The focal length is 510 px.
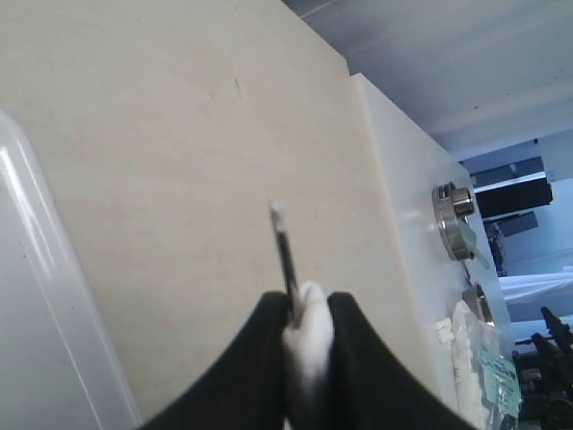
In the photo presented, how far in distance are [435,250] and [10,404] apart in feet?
3.318

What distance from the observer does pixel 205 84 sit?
1.522ft

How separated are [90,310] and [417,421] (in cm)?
24.4

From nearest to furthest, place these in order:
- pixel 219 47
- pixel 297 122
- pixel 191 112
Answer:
pixel 191 112
pixel 219 47
pixel 297 122

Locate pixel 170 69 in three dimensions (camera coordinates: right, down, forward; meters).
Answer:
(-0.096, -0.120, 0.421)

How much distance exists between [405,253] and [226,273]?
1.801 feet

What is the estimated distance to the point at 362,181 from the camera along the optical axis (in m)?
0.838

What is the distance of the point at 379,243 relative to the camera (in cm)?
82.2

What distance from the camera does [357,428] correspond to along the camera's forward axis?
0.069 m

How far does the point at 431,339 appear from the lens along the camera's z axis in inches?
35.29

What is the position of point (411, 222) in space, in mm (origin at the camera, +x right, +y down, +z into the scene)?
(247, 14, 1006)

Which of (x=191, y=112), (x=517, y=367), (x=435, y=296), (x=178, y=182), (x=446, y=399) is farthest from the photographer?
(x=517, y=367)

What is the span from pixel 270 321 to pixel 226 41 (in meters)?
0.476

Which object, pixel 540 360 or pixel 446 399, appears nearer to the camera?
pixel 446 399

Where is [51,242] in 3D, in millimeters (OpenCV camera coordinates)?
(-121, 14, 272)

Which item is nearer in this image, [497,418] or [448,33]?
[497,418]

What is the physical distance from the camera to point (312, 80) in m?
0.754

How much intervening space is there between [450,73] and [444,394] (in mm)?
831

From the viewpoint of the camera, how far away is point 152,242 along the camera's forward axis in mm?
346

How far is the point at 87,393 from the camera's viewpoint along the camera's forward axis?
0.881 feet

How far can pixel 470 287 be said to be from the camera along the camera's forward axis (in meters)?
1.369

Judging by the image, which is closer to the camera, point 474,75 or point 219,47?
point 219,47

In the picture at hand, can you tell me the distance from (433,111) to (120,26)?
1.350 metres
